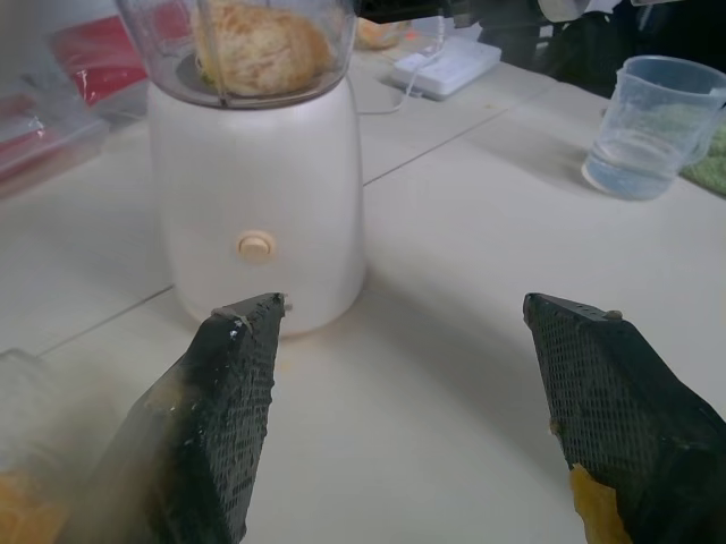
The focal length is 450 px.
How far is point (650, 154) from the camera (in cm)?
41.6
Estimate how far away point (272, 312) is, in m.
0.095
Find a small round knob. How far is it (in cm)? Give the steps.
Location: (258, 244)
Edge pixels: (237, 244), (273, 249)
Span in the image = √((273 − 237)² + (249 − 244)²) = 36 px
Real span ≈ 2.0 cm
Distance from the camera = focal length × real span / span in the image = 450 × 2.0 / 36 = 25.0 cm
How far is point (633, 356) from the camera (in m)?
0.069
